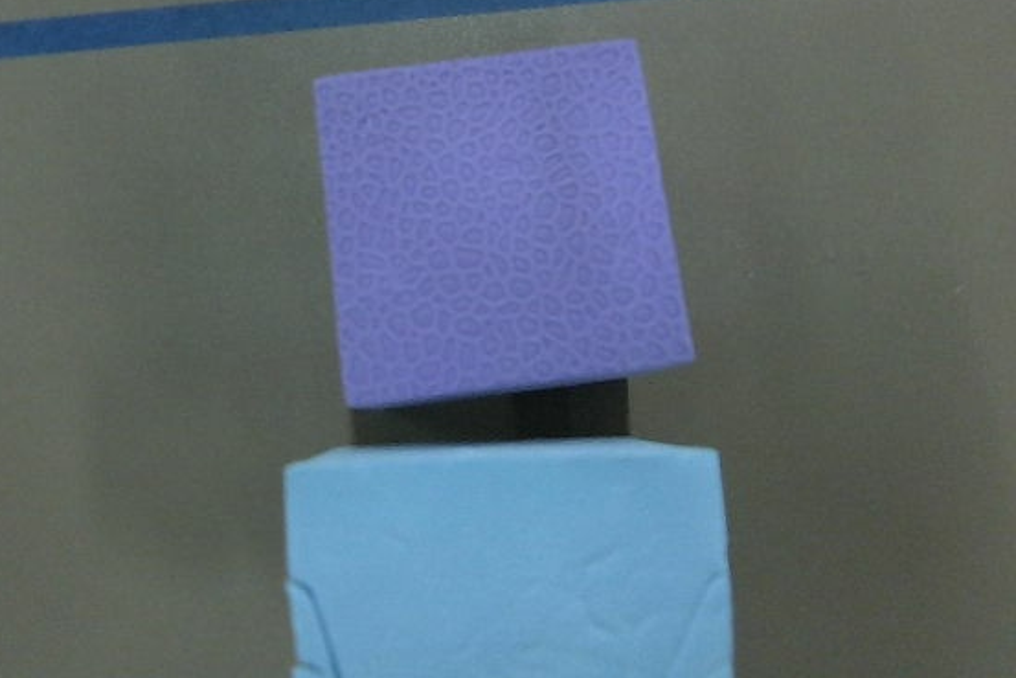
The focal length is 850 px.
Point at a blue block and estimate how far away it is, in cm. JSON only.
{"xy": [506, 563], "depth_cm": 12.6}
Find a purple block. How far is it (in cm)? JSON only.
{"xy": [491, 225], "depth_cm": 14.9}
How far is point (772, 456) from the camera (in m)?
0.198
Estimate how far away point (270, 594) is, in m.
0.195
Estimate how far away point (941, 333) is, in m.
0.202
